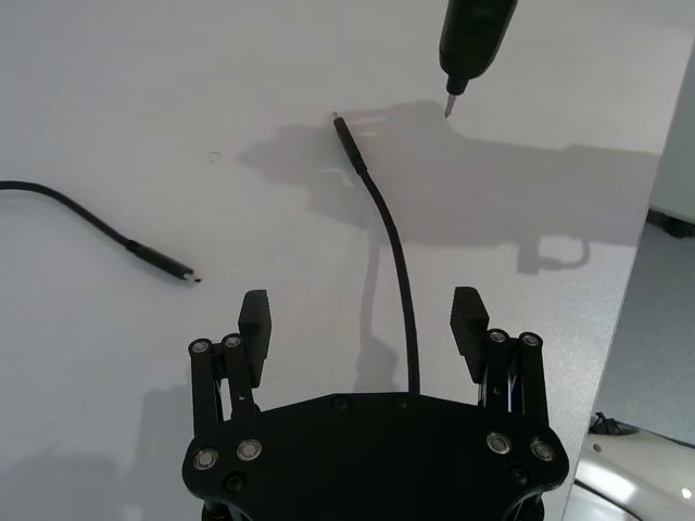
**How much distance lies between pixel (350, 443) and pixel (203, 188), point to point? Answer in m. No need to be exact.**
0.18 meters

**Which has more distance from the camera: pixel (414, 435) or pixel (203, 188)?**
Pixel (203, 188)

**Need to know the nearer one: pixel (350, 443) or pixel (165, 59).**
Pixel (350, 443)

**Looking at this photo, what's the depth of pixel (278, 181)? Answer in m. No need to be exact.**
0.24 meters

**From where this photo was taken, how far away is pixel (503, 239)? Answer in m. No need to be exact.**
0.23 meters

**distance camera pixel (343, 503)
Answer in m. No need to be exact.**
0.09 meters

**Using depth, how far is pixel (165, 59) from pixel (343, 503)? Answer in m. No need to be exact.**
0.29 meters

